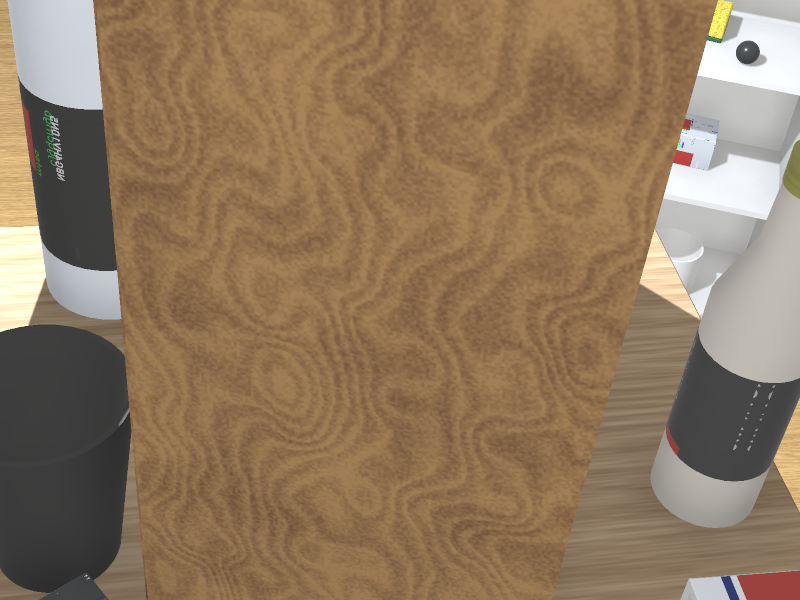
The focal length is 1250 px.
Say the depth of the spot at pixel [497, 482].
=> 47.0 cm.
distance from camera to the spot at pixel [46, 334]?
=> 61.2 cm.
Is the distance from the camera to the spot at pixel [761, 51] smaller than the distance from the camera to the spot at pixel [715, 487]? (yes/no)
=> No.
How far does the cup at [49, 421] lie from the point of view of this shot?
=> 64.3 cm.
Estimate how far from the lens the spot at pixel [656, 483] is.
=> 70.8 cm.
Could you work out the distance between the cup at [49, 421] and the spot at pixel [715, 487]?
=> 35.3 cm.
